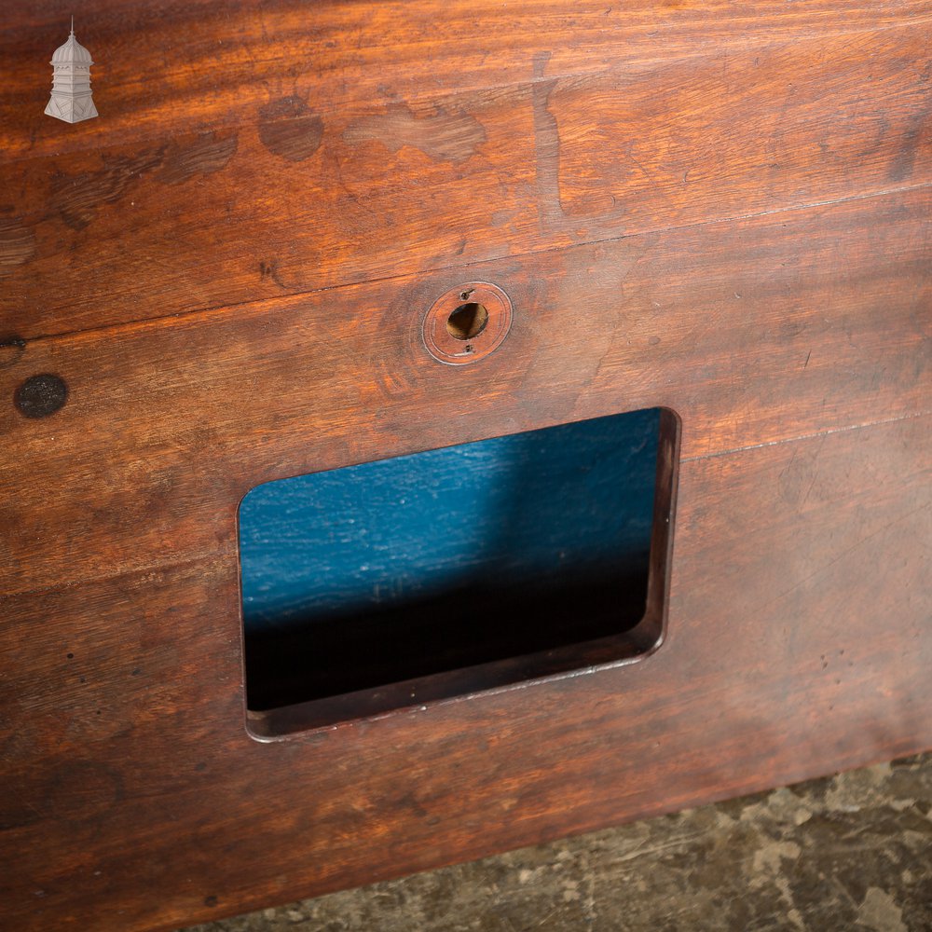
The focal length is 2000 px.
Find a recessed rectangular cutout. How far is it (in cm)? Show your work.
Position in the image: (456, 568)
Opposite edges: (247, 636), (672, 501)
Size in the image = √((672 - 247)² + (636 - 501)²) = 446 px
True size ≈ 35.0 cm
Depth = focal length × true size / size in the image = 2000 × 35.0 / 446 = 157.0 cm
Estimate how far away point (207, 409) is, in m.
1.213
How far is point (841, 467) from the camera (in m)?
1.390
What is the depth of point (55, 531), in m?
1.219
